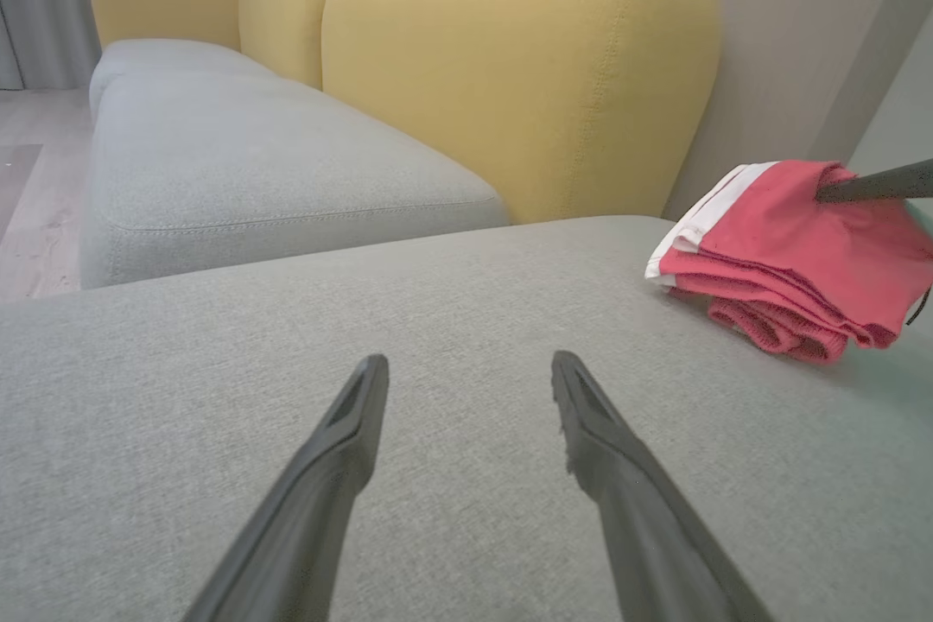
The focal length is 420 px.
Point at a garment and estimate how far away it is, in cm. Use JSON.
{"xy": [786, 250], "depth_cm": 29.6}
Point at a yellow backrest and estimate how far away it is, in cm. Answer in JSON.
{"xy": [518, 104], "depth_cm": 68.4}
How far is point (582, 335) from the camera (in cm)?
27.5
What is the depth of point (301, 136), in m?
0.665
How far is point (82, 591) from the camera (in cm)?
12.2
